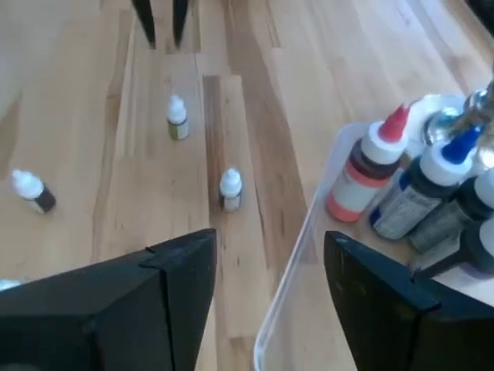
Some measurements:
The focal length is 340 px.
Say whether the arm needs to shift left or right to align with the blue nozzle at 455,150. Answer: right
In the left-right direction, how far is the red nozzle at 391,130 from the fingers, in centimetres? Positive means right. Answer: 8.4
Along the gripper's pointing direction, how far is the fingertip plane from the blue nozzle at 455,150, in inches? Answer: 4.2
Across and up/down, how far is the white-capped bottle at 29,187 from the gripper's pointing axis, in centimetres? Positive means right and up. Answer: (-17.3, -3.4)
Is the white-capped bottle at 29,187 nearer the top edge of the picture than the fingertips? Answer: yes
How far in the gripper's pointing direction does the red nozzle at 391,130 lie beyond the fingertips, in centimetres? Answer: 11.7
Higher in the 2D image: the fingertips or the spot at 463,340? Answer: the fingertips
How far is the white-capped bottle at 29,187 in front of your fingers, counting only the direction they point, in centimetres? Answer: 13.9
